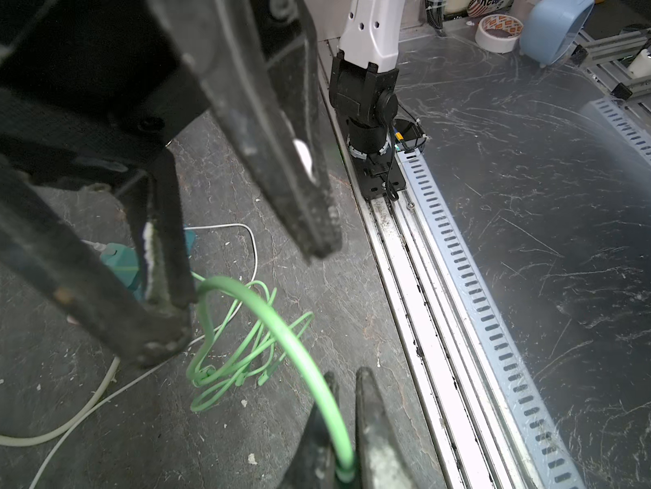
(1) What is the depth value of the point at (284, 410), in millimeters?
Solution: around 323 millimeters
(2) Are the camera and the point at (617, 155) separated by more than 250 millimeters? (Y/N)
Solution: Y
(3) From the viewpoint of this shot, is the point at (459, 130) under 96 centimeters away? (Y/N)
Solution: Y
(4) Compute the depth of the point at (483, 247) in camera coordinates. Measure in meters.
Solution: around 0.368 meters
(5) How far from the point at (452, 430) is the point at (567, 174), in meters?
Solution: around 0.395 meters
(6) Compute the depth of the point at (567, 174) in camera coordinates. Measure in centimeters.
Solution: around 39.8 centimeters
